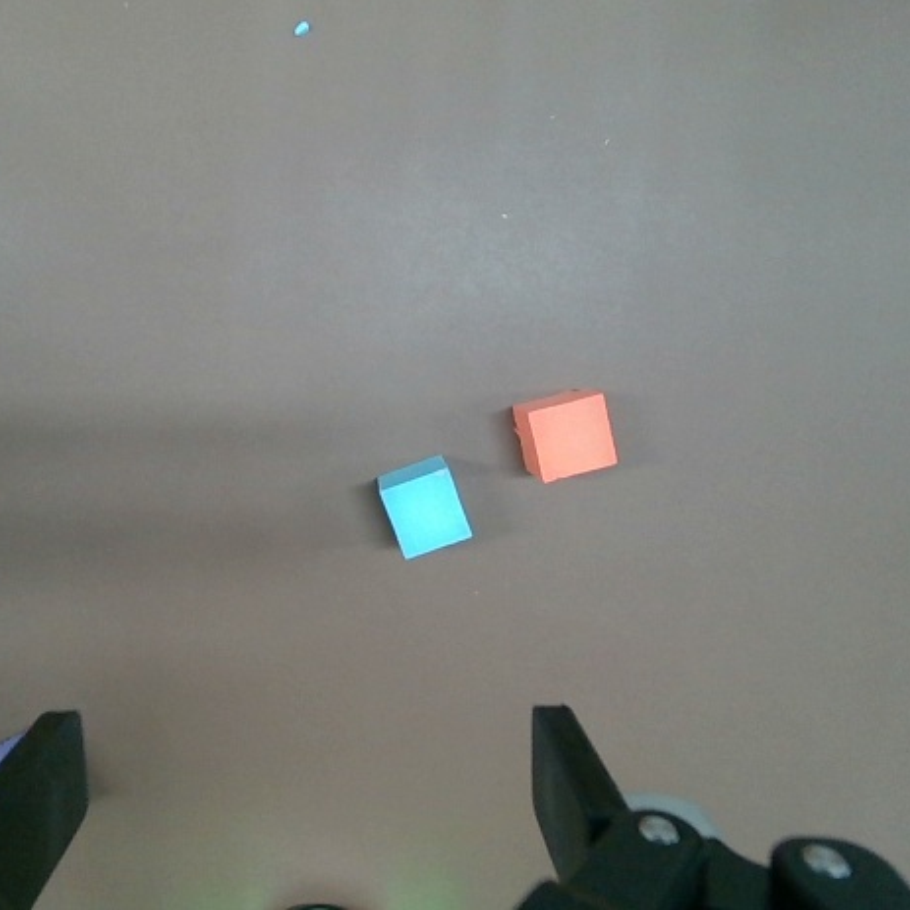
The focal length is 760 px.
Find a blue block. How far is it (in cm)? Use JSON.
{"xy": [423, 506], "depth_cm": 61.2}
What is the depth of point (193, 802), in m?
0.716
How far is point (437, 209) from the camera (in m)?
0.628
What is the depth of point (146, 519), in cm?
67.2
